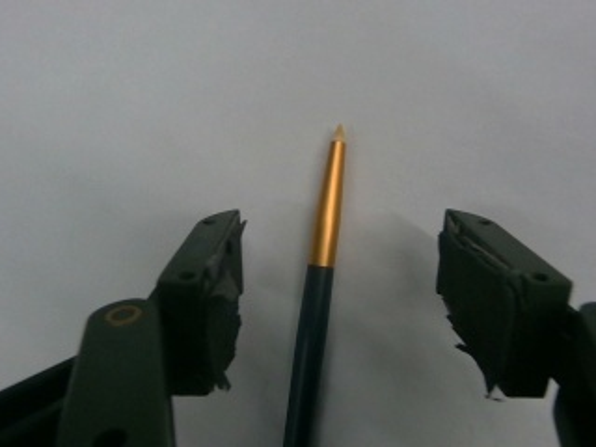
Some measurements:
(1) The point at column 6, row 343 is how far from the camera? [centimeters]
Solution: 12.0 cm
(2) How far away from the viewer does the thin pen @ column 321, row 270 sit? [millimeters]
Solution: 110 mm
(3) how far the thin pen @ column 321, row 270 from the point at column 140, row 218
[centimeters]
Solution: 5.6 cm
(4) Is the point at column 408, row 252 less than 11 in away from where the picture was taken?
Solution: yes
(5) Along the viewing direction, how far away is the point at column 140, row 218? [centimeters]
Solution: 12.2 cm
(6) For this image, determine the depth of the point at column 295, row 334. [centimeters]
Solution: 11.7 cm
